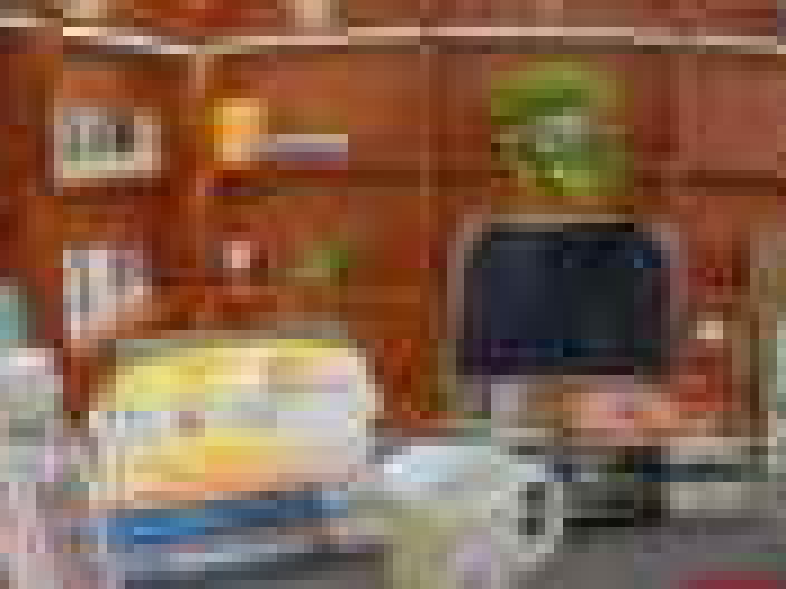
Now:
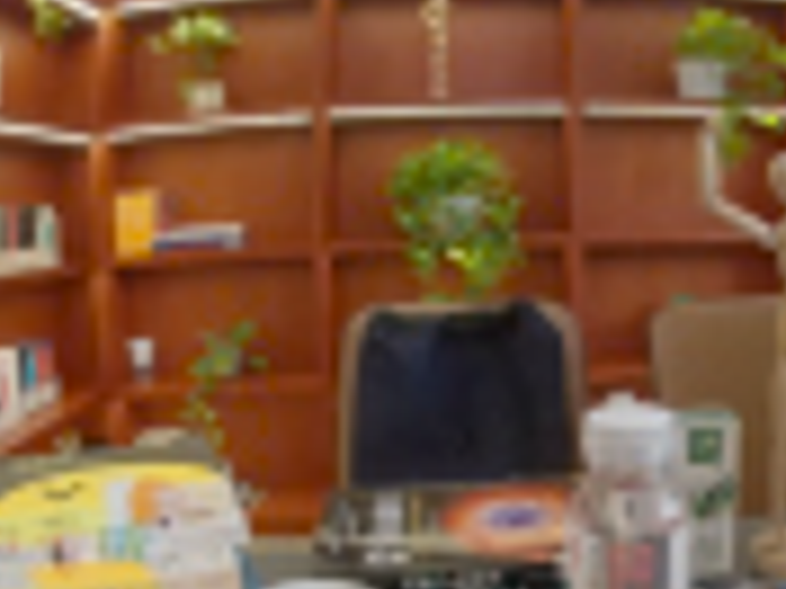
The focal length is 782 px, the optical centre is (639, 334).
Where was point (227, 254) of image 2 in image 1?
[330, 164]
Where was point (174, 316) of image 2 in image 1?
[273, 223]
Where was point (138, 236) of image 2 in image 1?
[239, 144]
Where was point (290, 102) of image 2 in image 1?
[398, 20]
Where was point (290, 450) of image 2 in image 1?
[386, 355]
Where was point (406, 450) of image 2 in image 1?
[510, 353]
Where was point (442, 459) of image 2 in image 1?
[544, 364]
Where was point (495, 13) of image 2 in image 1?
out of view
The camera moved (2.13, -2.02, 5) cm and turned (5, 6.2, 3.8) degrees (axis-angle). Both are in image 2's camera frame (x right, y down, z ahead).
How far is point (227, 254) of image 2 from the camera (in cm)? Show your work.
In image 1: (330, 164)
Lens distortion: too large to triangulate
Depth by eye ≈ 224.4 cm
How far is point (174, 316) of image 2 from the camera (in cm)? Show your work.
In image 1: (273, 223)
Lens distortion: too large to triangulate
Depth by eye ≈ 233.5 cm
